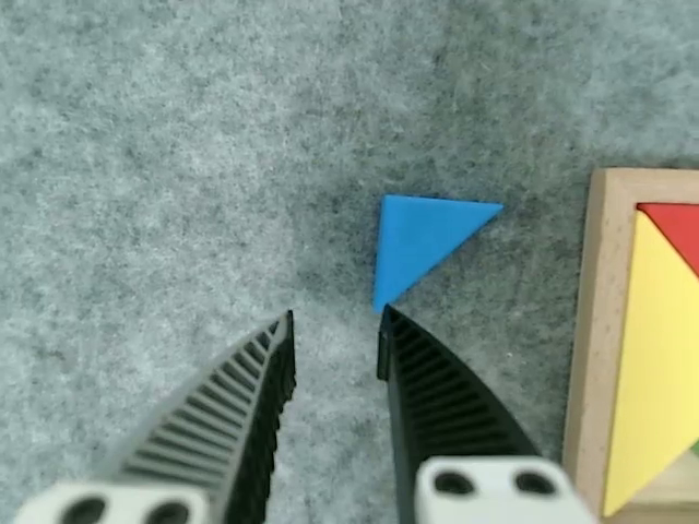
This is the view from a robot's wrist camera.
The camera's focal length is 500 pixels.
Q1. Can you tell me which is farther away, the spot at 177,409 or the spot at 414,326? Return JSON.
A1. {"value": "spot at 414,326"}

Q2. Can you tell how far the spot at 269,162 is from the camera, in metres? Return JSON.
A2. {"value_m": 0.131}

Q3. Need depth of the light blue triangle located at 421,241 from the camera. Answer in metres. Return JSON.
A3. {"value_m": 0.130}

Q4. Distance, the spot at 591,211 to the light blue triangle located at 421,241, in metres? Return JSON.
A4. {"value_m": 0.049}

Q5. Compute the depth of the spot at 126,346 in camera coordinates. Answer in metres. Return JSON.
A5. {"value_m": 0.136}

Q6. Work out how far the spot at 591,211 is from the camera's viewpoint. Answer in metres. Return JSON.
A6. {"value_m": 0.138}

